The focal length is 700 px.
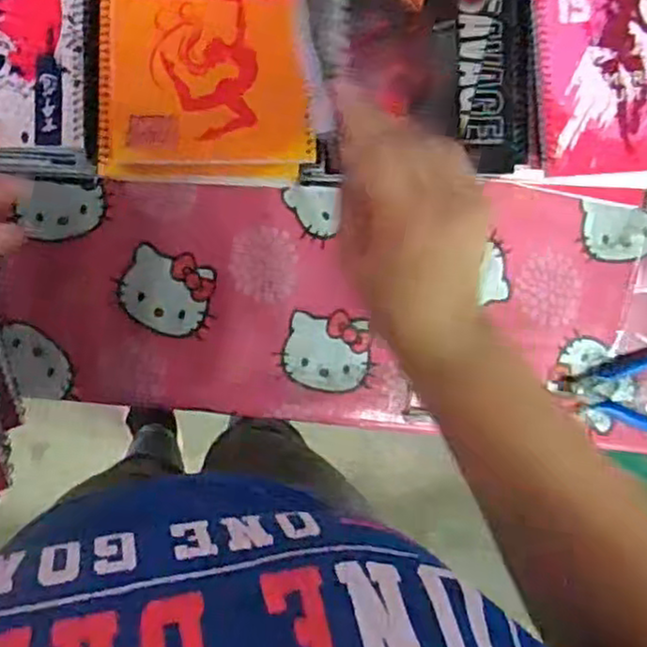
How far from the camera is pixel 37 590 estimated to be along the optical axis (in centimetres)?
26.2

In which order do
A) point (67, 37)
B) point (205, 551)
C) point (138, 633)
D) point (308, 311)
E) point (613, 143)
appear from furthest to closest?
point (308, 311) > point (613, 143) > point (67, 37) > point (205, 551) > point (138, 633)

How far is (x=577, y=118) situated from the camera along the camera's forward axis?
542mm

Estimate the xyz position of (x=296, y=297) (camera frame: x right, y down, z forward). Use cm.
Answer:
(-2.6, -2.6, 63.5)

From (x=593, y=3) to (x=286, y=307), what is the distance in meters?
0.344

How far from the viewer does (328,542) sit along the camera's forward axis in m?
0.293

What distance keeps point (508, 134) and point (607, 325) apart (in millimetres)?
236

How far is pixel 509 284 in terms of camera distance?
66.9 centimetres

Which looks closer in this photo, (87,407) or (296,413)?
(296,413)

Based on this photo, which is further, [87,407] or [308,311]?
[87,407]

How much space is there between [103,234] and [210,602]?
0.407 meters

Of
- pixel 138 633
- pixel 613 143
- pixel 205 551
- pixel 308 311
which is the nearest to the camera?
pixel 138 633

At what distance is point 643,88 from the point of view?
1.815 ft

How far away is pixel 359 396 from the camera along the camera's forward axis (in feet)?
2.159

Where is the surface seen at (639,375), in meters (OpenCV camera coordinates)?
(0.287, 0.043, 0.699)

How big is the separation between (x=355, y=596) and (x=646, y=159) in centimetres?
44.0

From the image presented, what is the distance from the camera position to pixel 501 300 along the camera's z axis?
671mm

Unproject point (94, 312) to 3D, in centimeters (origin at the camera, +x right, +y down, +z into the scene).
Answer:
(-20.4, -1.1, 60.6)

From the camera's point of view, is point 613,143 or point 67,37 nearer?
point 67,37

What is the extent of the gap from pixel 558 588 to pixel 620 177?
31.3 centimetres

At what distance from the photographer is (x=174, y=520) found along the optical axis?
311mm

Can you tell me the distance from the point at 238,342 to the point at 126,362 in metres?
0.102

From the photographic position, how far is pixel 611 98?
0.546 metres
